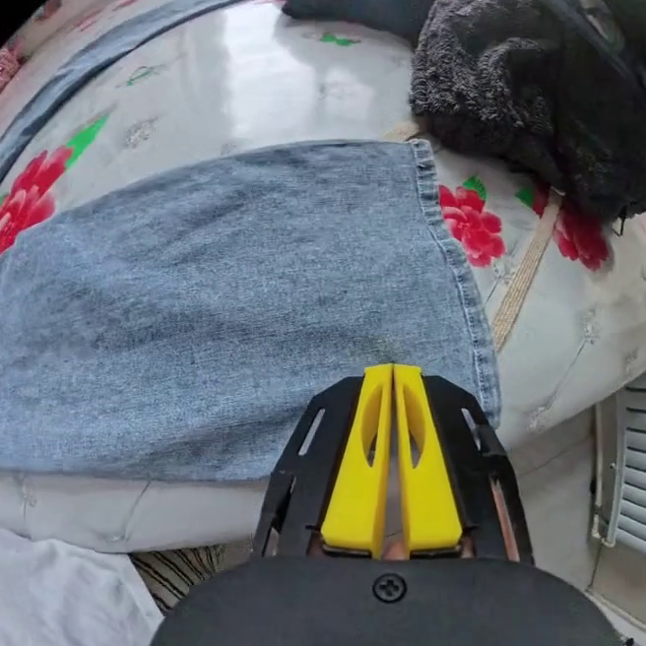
Question: Please report how much more distance separates the camera from the spot at pixel (436, 170) than from the leg @ (202, 306). Use m. Digits only.
Answer: 0.050

Question: From the camera, how far is the spot at pixel (549, 376), in m? Digits only.
Answer: 0.181

Question: the depth at the spot at pixel (264, 177), in m? Digits only.
Answer: 0.188

Question: What's the straight distance from the spot at pixel (436, 170) over to the leg @ (202, 306), in m? Digits only.
Answer: 0.212

Question: Taking depth into account, what's the distance between the spot at pixel (289, 296) and the spot at pixel (389, 200), in m? Digits only.
Answer: 0.103

Question: Please give distance of the spot at pixel (626, 338) from the spot at pixel (549, 376). Use m. Digits only.
Answer: 0.163

Question: Please tell me the depth of the spot at pixel (389, 200) as seen from the camera. Use m. Digits only.
Answer: 0.192

